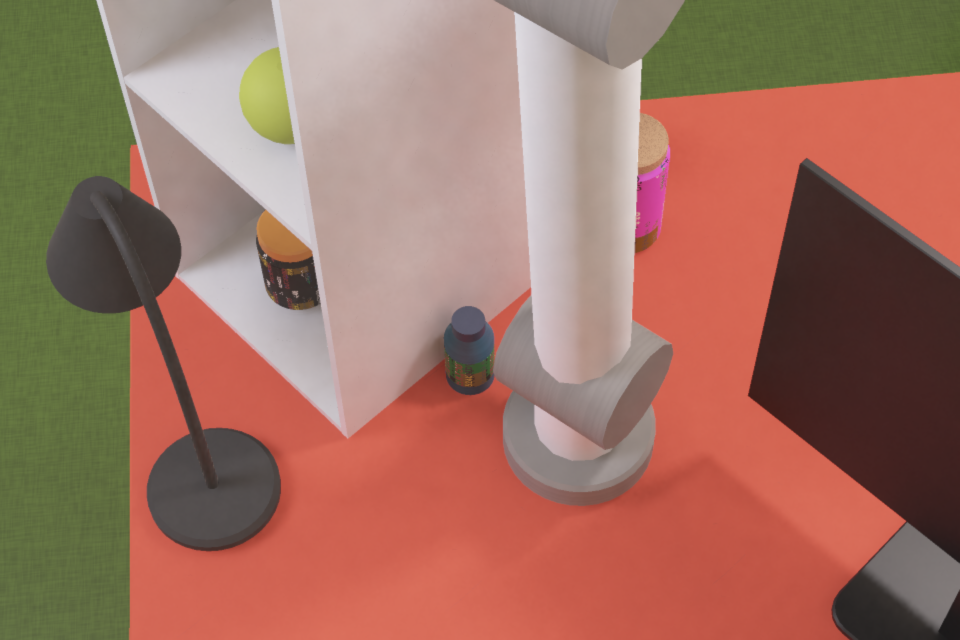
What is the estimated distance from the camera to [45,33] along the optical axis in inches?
115.04

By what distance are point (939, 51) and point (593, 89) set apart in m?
1.893

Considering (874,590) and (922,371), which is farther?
(874,590)

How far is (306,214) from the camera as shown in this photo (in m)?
1.359

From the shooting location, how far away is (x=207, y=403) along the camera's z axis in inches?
65.62

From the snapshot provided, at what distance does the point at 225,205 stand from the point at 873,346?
2.138 feet

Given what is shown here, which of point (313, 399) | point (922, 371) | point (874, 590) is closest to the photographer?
point (922, 371)

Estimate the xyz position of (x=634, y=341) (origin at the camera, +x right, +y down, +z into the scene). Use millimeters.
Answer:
(126, 18, 1479)

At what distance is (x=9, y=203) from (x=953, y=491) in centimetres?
173.7

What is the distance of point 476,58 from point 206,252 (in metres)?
0.467

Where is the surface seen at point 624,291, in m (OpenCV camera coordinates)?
(0.109, -0.022, 1.373)

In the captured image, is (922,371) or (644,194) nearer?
(922,371)

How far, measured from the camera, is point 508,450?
1.604m

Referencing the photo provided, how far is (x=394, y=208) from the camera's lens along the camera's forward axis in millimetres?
1435

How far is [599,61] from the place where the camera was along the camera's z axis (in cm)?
110.0

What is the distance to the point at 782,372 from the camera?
1.499 meters

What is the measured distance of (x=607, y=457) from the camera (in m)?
1.592

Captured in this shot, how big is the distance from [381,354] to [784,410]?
0.350m

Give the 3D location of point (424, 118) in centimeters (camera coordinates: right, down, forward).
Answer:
(-4.2, -15.3, 138.0)

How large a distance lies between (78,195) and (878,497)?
0.699 meters

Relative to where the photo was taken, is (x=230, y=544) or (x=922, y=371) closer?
(x=922, y=371)

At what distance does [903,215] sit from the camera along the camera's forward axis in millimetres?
1768

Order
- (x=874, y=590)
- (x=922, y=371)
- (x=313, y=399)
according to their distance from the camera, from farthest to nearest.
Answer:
(x=313, y=399)
(x=874, y=590)
(x=922, y=371)
